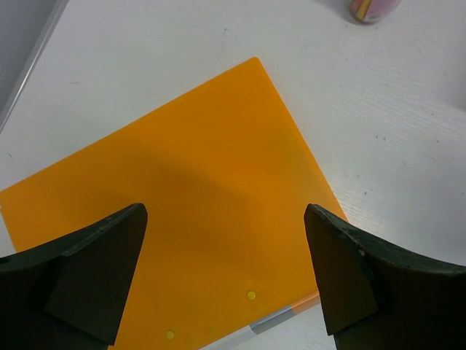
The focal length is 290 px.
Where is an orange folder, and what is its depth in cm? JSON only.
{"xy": [222, 169], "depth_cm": 28.1}
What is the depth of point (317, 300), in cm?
26.6
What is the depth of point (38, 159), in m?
0.306
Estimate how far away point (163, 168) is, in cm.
28.6
